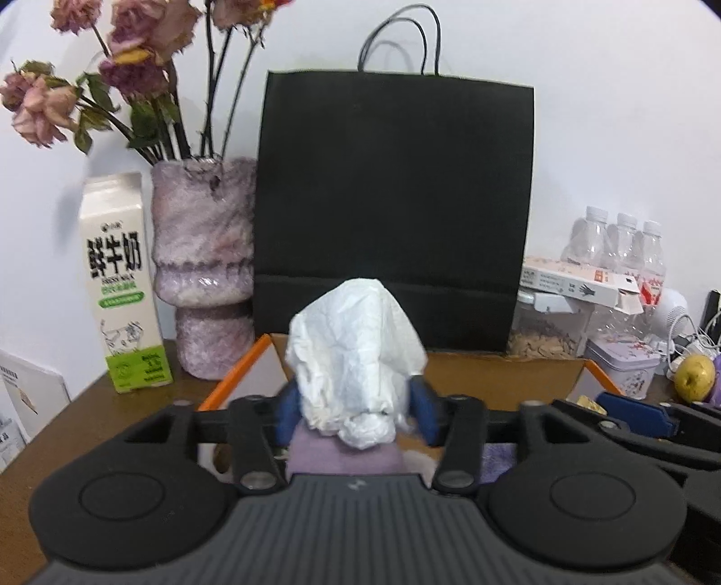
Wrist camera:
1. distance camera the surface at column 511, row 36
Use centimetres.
30.6
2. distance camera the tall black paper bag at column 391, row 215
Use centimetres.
28.6
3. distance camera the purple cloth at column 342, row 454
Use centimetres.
10.7
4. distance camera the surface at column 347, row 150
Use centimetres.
27.2
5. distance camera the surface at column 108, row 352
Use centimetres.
28.1
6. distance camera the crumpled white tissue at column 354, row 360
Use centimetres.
12.2
